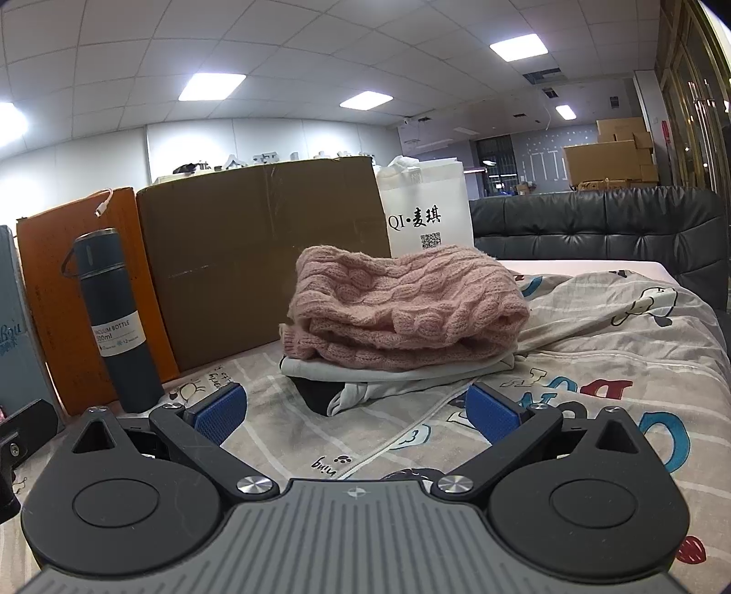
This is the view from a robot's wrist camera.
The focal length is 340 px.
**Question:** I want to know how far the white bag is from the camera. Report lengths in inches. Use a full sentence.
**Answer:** The distance from the camera to the white bag comes out to 26.9in.

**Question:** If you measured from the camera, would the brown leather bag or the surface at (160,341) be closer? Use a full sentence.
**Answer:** This photo doesn't show any brown leather bag.

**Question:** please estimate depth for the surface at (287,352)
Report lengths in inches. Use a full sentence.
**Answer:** The surface at (287,352) lies at roughly 11.5in from the camera.

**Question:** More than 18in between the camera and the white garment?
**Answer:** no

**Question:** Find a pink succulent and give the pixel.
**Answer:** I can't see the pink succulent here.

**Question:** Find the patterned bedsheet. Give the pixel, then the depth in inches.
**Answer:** (594,365), 9.2in

